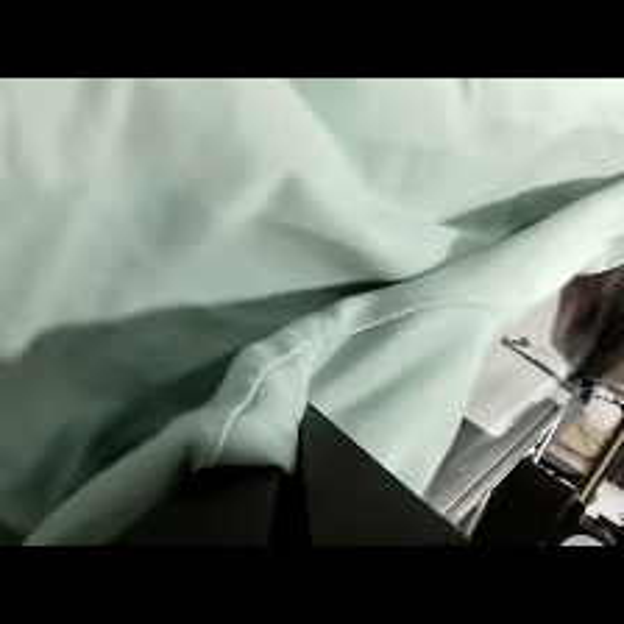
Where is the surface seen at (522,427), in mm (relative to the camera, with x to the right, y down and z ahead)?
(288, 130, 832)

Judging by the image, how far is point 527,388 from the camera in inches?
28.76

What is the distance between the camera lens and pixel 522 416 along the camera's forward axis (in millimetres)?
827

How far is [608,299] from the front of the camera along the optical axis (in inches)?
32.95

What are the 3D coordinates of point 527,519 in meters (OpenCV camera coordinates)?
(0.265, 0.220, 0.748)

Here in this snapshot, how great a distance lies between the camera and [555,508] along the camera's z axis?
738 mm

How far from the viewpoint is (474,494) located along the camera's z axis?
711 millimetres

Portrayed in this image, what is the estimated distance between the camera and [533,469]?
781mm

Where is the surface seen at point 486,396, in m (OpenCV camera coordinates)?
(0.188, 0.071, 0.645)

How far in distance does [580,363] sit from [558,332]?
0.611 ft

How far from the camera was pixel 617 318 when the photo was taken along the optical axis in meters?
0.911

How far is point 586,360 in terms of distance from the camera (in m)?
0.926

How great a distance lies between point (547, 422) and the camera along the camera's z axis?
86.8cm
